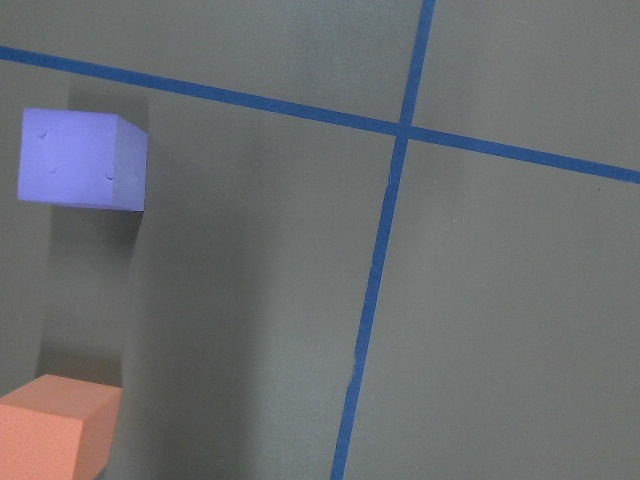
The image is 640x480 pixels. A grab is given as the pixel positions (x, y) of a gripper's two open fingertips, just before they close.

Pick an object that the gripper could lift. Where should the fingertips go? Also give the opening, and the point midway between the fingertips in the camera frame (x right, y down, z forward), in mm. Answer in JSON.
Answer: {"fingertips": [[87, 218], [98, 111]], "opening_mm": 77, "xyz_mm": [-162, -52, 329]}

